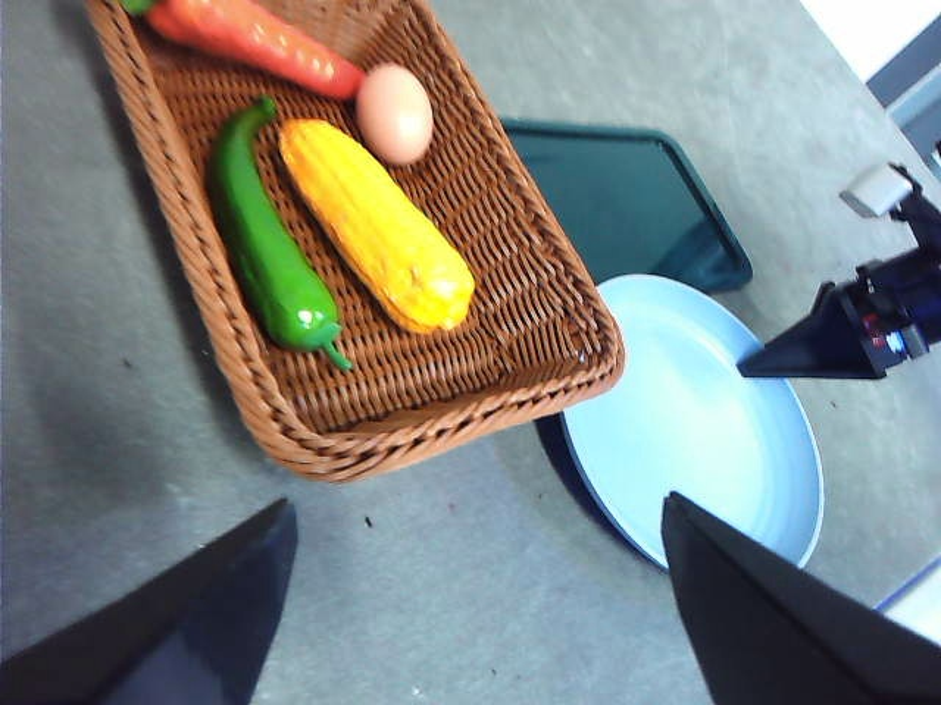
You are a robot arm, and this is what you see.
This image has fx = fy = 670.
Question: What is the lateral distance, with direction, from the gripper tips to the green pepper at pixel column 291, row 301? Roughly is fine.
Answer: Just about 0.08 metres to the left.

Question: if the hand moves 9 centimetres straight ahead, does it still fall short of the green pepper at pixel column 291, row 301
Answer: yes

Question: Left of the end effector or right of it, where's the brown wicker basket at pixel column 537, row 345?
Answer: The answer is right.

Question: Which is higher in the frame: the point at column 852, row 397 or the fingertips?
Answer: The point at column 852, row 397 is higher in the frame.

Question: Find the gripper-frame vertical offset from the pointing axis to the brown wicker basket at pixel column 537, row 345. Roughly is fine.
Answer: Move 0.05 metres down.

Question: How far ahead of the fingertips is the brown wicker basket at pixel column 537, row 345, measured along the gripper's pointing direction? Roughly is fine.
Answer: Estimated 0.24 metres.

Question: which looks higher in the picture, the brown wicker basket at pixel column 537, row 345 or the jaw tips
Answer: The brown wicker basket at pixel column 537, row 345 is higher in the picture.

